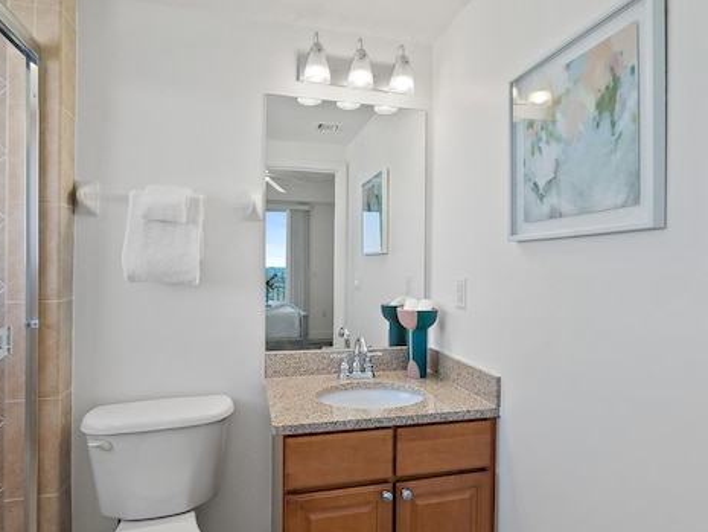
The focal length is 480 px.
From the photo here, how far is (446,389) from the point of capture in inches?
71.4

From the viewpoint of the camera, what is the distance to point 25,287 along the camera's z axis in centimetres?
169

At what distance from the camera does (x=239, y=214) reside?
199cm

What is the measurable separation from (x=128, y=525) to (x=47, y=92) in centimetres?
153

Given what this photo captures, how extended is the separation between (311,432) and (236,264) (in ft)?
2.71

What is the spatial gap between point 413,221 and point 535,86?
0.86 m

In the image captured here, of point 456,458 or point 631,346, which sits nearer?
point 631,346

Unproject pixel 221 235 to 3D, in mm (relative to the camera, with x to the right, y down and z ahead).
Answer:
(-538, -123, 1980)

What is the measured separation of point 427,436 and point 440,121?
1.31m

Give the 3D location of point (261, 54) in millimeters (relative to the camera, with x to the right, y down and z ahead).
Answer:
(-382, -873, 2019)

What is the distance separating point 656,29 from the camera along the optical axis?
0.99 m

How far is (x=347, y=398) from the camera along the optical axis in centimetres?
188

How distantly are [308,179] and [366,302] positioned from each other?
0.60 m

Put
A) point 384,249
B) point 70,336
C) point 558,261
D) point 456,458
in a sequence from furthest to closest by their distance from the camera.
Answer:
point 384,249, point 70,336, point 456,458, point 558,261

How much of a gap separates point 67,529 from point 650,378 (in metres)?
2.04

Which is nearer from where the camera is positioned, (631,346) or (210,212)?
(631,346)

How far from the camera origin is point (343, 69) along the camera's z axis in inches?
82.8

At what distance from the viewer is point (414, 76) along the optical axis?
2.18 metres

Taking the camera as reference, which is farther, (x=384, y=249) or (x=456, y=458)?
(x=384, y=249)

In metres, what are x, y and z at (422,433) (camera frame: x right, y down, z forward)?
(0.22, 0.53, 1.52)

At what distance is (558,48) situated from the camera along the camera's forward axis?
1285 mm

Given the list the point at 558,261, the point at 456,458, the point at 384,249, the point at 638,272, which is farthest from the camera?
the point at 384,249

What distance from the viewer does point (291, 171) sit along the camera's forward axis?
2.06 meters
